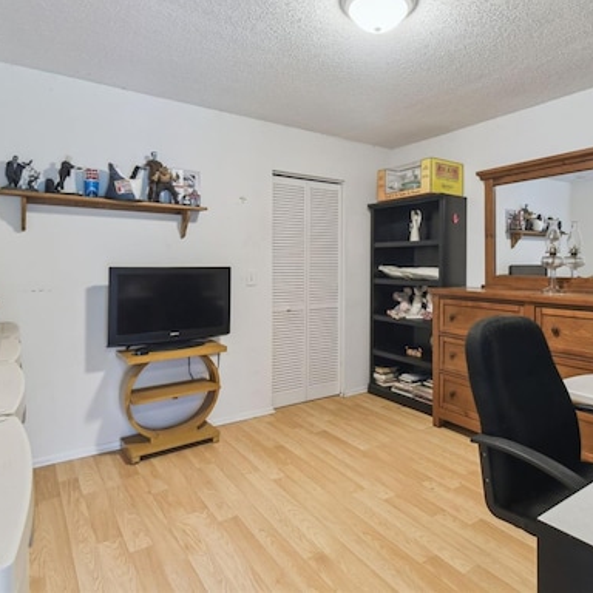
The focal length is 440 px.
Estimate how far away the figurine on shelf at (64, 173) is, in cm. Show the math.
Edge pixels: (70, 159), (55, 190)
Real size ~ 20.6 cm
Apparent size = sqrt((70 - 55)**2 + (190 - 159)**2) = 34 px
Distance = focal length * real size / apparent size = 440 * 20.6 / 34 = 266.6 cm
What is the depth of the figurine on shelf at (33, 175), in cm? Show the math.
Edge pixels: (32, 159), (29, 190)
Real size ~ 17.9 cm
Apparent size = sqrt((32 - 29)**2 + (190 - 159)**2) = 31 px
Distance = focal length * real size / apparent size = 440 * 17.9 / 31 = 254.1 cm
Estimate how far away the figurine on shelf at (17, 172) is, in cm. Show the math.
Edge pixels: (32, 160), (7, 187)
Real size ~ 20.7 cm
Apparent size = sqrt((32 - 7)**2 + (187 - 160)**2) = 37 px
Distance = focal length * real size / apparent size = 440 * 20.7 / 37 = 246.2 cm
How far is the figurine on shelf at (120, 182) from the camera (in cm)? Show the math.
Edge pixels: (112, 163), (112, 199)
Real size ~ 23.0 cm
Apparent size = 199 - 163 = 36 px
Distance = focal length * real size / apparent size = 440 * 23.0 / 36 = 281.1 cm
